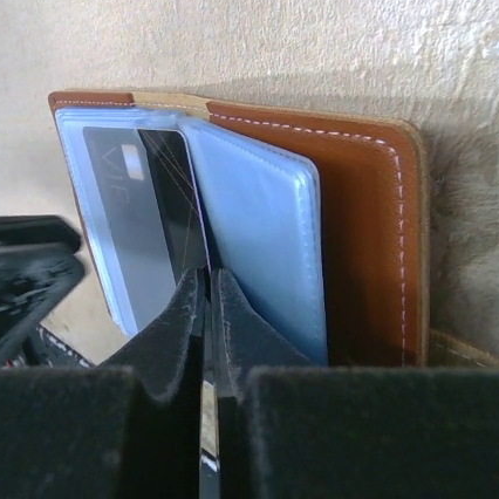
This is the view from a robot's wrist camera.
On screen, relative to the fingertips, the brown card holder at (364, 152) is higher.
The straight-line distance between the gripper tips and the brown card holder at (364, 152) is 2.9 inches.
